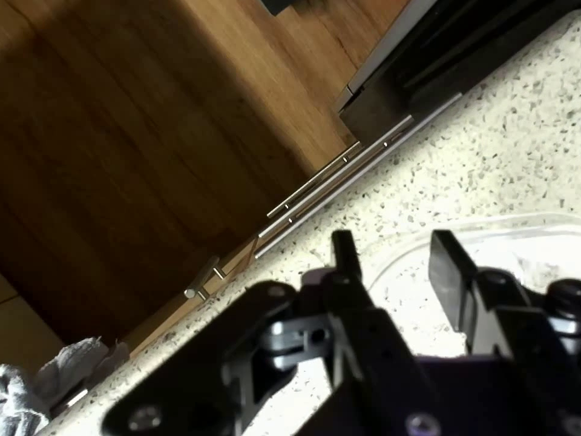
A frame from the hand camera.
Find the cloth and give the pixel.

[17, 393]

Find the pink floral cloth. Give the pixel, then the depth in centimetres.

There isn't a pink floral cloth in this view.

